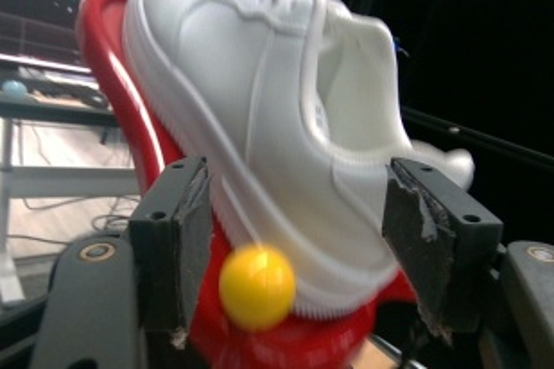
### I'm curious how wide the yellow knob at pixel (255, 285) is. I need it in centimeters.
3.1 centimeters

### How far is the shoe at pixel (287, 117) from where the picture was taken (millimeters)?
175 millimeters

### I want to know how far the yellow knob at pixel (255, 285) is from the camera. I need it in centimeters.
15.5 centimeters

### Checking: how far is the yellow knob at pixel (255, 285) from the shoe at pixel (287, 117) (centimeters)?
7.5 centimeters

